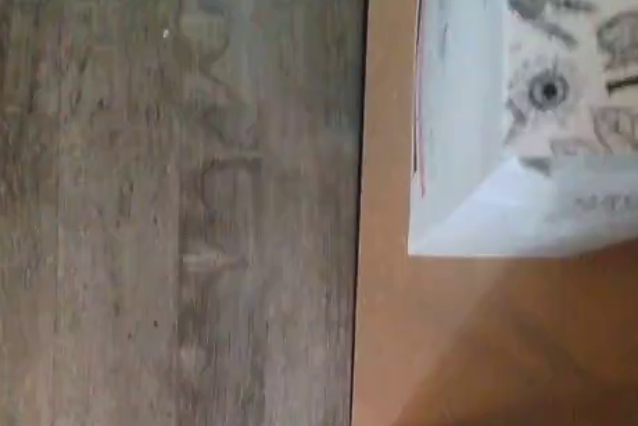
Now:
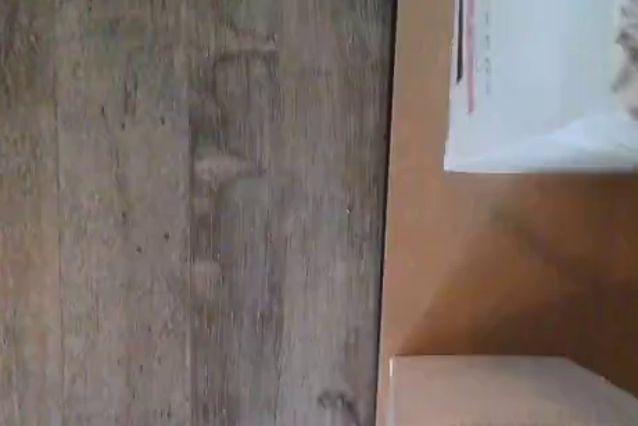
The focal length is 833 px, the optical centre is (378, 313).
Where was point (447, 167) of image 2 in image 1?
[410, 251]
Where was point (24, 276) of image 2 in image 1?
[21, 363]
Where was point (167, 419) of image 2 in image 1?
out of view
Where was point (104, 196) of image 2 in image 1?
[99, 287]
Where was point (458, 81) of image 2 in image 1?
[414, 173]
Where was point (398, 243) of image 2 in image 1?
[367, 320]
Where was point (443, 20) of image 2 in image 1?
[403, 125]
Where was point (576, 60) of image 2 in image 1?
[485, 129]
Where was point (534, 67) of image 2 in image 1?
[461, 143]
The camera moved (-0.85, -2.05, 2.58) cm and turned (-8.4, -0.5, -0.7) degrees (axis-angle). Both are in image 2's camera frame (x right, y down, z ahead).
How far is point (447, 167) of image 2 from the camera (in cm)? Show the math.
In image 1: (410, 251)
Lens distortion: small
With the camera's turn undone = (410, 251) rotated by (8.4, 0.5, 0.7) degrees = (420, 126)
Shift in y = 126 - 167 = -41 px
Pixels from centre = 126 - 313 = -187 px
Depth = (focal length * move down - pixels from centre * move ahead) / shift = (833 * (-2.05) - (-187) * 2.58) / (-41) = (-1707.65 - (-482.46)) / (-41) = -1225.19 / (-41) = 29.9 cm
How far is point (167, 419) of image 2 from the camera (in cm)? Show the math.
In image 1: out of view, so can't triangulate
Depth by eye ~ 37.5 cm
